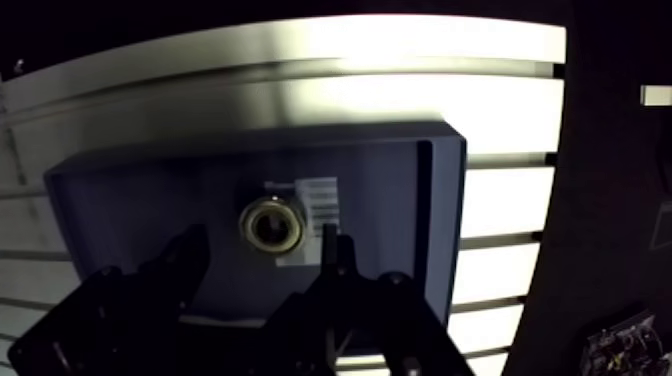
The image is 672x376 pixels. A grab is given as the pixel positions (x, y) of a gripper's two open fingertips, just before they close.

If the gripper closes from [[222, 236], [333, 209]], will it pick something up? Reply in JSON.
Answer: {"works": true}

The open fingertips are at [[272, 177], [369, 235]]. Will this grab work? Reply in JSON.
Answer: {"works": false, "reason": "slips"}

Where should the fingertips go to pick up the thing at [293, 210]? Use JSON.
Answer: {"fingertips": [[223, 207], [331, 236]]}

